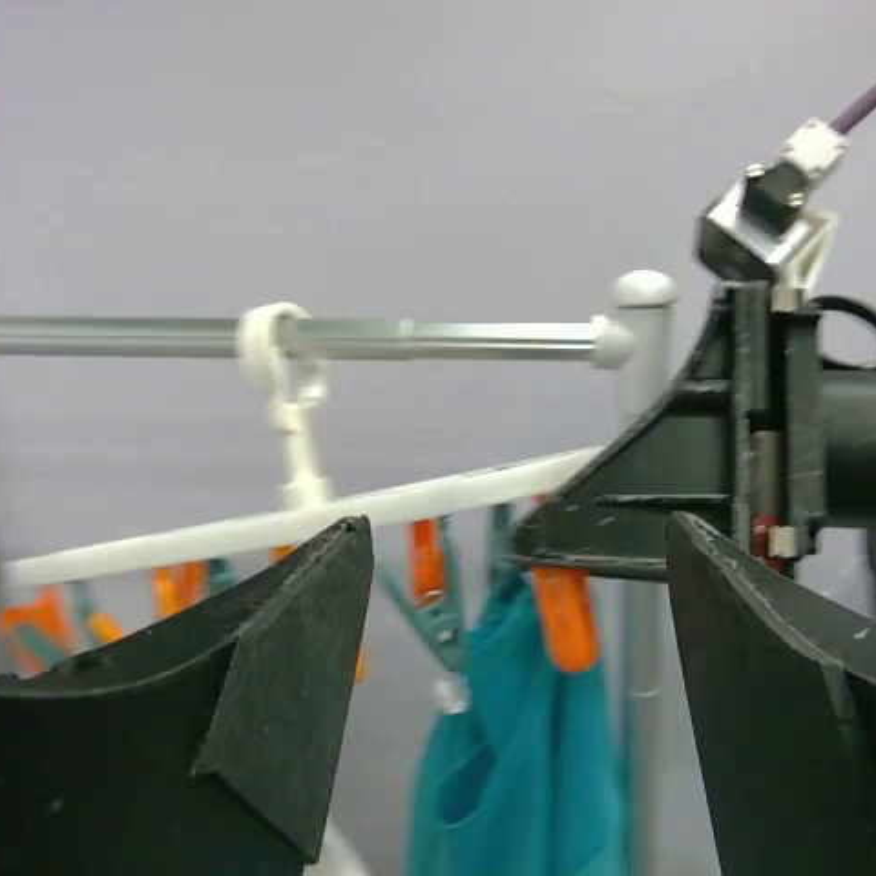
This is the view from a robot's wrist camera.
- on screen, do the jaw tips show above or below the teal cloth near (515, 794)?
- The jaw tips appear above the teal cloth near (515, 794) in the frame.
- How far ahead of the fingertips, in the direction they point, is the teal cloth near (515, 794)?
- The forward offset of the teal cloth near (515, 794) from the gripper's fingertips along the gripper's axis is 0.7 cm.
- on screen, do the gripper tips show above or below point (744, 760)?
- The gripper tips appear above point (744, 760) in the image.
